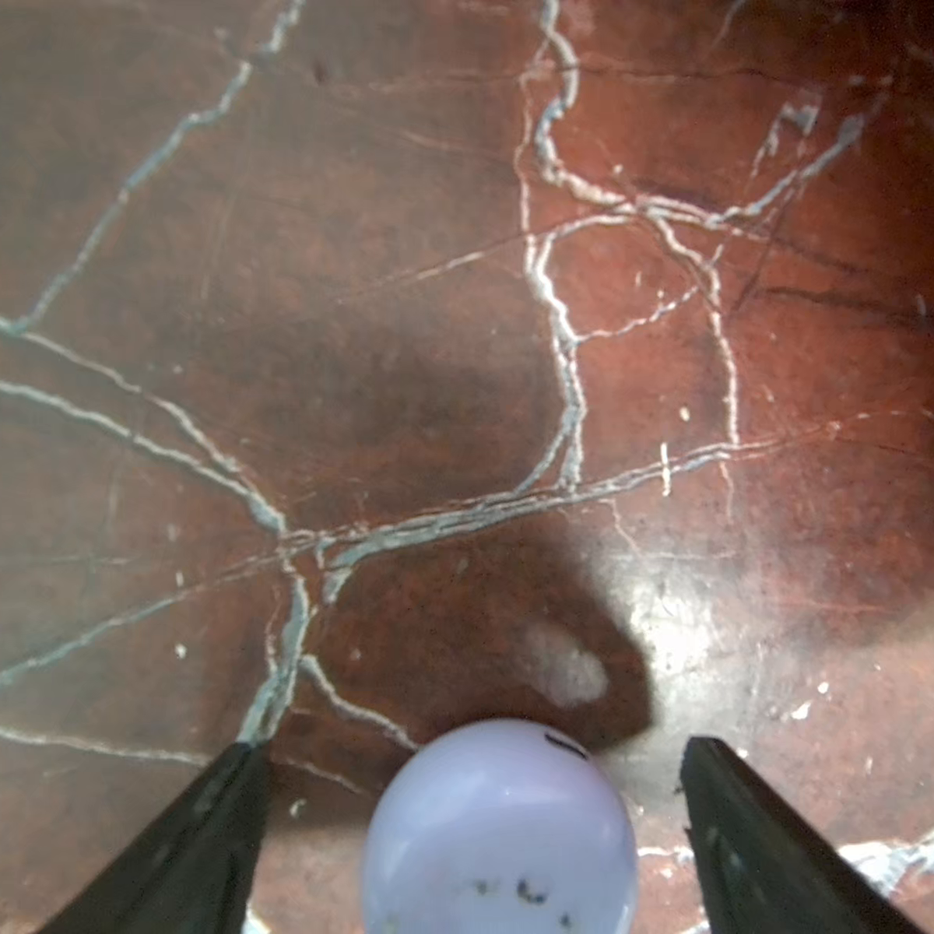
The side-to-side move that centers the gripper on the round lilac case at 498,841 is 0.4 cm to the right.
